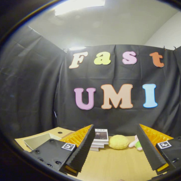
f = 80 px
Which lies at the greater depth: point (99, 153) or point (167, 46)?

point (167, 46)

Tell me the distance from the viewpoint to point (144, 102).

78 centimetres

How much farther into the scene does point (130, 149) lie than point (70, 144)?

35 centimetres

